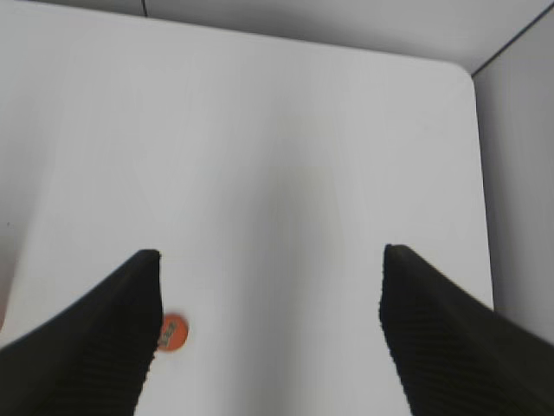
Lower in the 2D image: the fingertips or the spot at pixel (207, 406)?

The spot at pixel (207, 406)

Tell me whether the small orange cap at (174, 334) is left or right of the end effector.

left

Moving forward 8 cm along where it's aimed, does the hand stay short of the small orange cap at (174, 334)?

Yes

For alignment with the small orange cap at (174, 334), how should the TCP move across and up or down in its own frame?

Left 8.2 cm; down 18.4 cm

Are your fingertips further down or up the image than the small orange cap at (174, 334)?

Up

